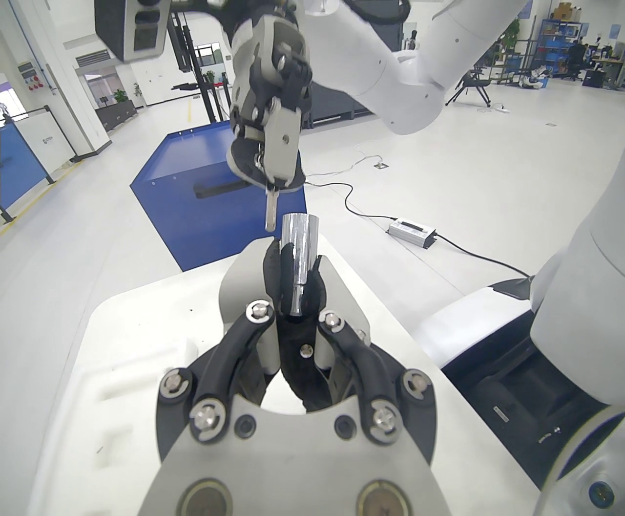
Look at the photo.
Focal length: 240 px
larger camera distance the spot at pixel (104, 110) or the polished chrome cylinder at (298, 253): spot at pixel (104, 110)
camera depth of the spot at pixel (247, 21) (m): 0.17
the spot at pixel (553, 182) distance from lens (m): 1.77
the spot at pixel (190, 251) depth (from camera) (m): 0.66
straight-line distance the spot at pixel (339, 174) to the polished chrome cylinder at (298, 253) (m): 2.52
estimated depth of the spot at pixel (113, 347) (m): 0.45
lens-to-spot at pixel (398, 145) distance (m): 2.84
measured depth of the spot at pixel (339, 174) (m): 2.42
